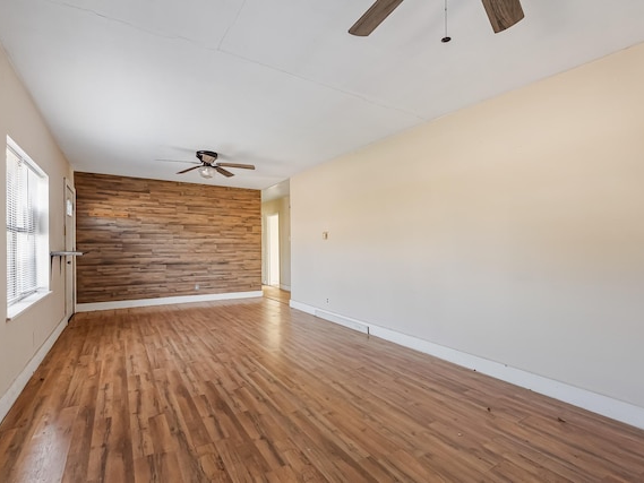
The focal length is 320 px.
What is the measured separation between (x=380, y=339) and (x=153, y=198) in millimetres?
5564

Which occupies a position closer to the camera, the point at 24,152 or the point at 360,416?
the point at 360,416

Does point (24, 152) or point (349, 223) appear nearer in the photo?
point (24, 152)

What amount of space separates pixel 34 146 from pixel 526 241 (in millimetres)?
4859

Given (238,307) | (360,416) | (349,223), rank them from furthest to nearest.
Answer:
(238,307)
(349,223)
(360,416)

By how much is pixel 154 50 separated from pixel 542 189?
129 inches

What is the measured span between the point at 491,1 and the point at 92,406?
369 cm

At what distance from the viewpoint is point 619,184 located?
2.26 meters

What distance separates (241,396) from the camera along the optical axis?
2654 mm

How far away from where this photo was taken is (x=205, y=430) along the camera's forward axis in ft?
7.14

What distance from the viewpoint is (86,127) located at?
3861mm

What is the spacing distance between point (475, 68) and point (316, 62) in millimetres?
1292

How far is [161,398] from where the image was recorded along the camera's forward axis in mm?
2643

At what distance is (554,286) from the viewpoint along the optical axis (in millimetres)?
2604

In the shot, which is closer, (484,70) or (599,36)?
(599,36)

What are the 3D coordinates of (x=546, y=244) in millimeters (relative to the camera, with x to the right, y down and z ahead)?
(1928, 29, 2660)

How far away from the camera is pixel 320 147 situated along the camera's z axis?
15.3 feet

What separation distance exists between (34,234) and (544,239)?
5.20 m

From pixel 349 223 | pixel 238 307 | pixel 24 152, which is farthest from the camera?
pixel 238 307

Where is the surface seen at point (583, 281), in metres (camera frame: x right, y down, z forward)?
(2.07, 0.31, 2.44)

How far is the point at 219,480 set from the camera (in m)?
1.70

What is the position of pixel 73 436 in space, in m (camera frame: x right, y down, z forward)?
(-1.63, 1.28, 2.13)

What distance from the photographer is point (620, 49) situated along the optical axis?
2238mm
